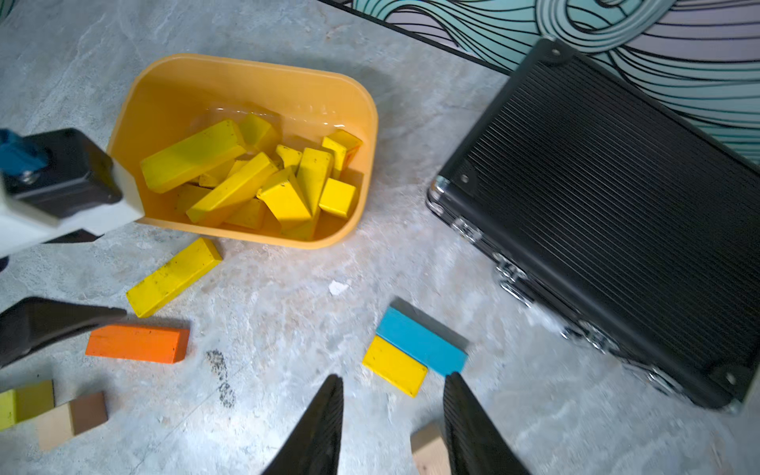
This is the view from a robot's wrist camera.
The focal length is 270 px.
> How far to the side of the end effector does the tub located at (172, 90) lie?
Left 9.6 inches
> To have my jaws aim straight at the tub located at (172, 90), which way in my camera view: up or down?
Up
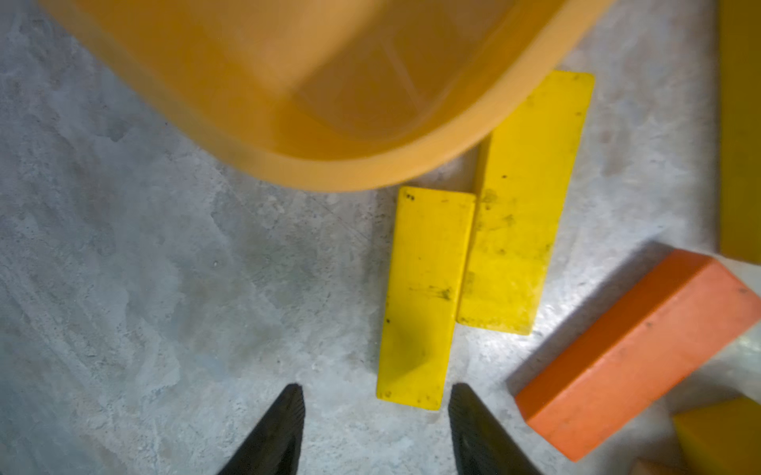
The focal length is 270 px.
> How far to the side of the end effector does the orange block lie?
Right 3.9 inches
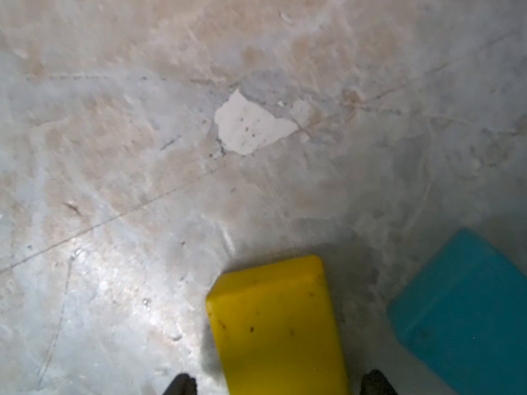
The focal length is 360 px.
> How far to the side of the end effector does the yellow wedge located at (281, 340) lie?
Right 0.1 inches
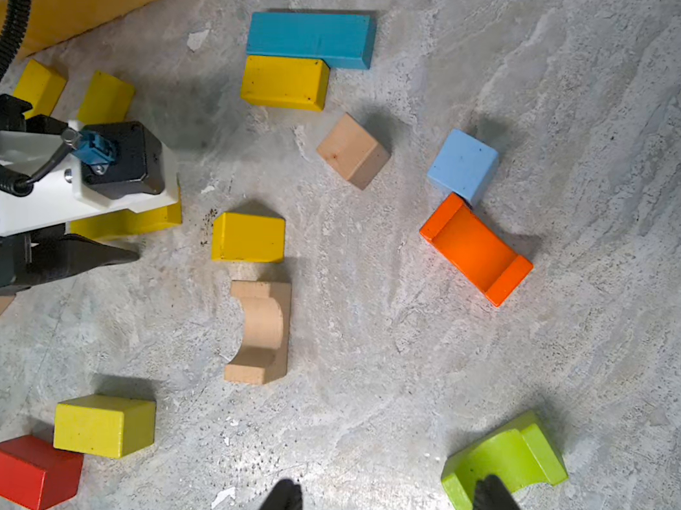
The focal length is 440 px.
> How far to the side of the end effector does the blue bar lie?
Left 1.8 inches
